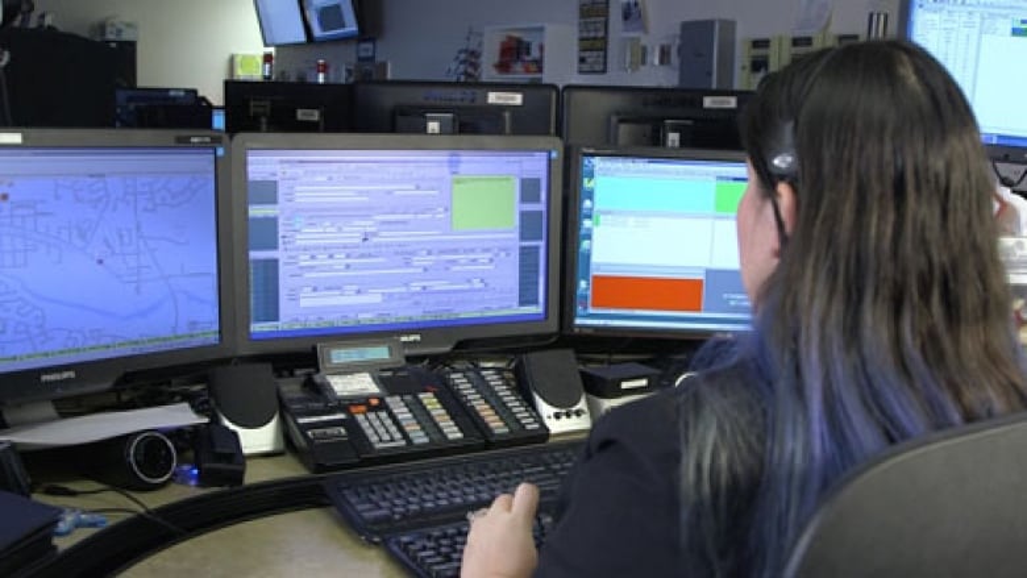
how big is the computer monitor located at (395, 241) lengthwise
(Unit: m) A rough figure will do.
~0.5 m

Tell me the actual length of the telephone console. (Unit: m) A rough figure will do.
~0.4 m

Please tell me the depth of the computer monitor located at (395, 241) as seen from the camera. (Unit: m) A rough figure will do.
~2.7 m

